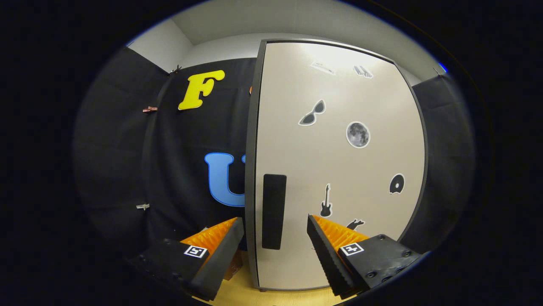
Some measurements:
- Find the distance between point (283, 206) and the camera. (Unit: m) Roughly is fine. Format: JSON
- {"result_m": 0.20}
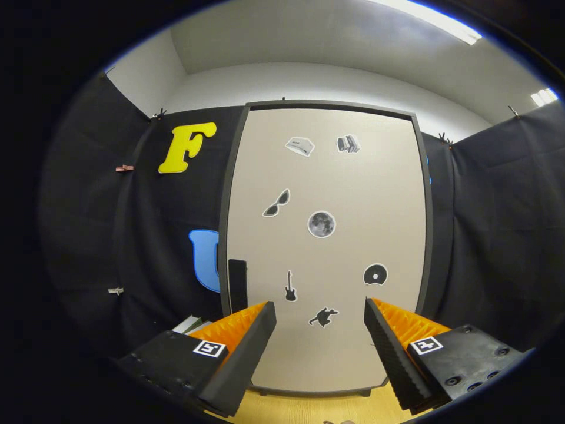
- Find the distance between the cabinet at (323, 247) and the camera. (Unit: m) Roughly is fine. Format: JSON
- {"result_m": 0.30}
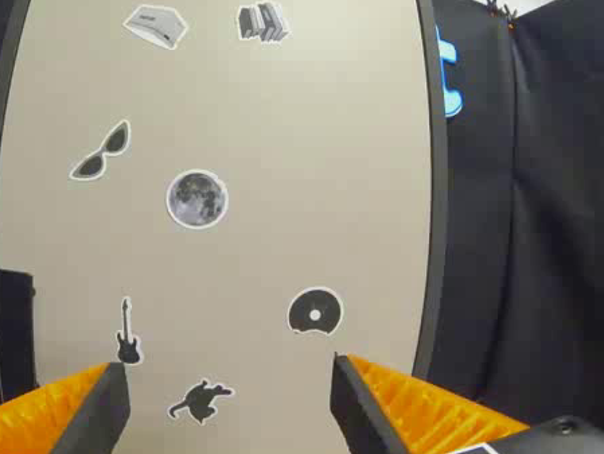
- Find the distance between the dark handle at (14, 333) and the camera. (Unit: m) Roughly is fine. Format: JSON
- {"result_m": 0.28}
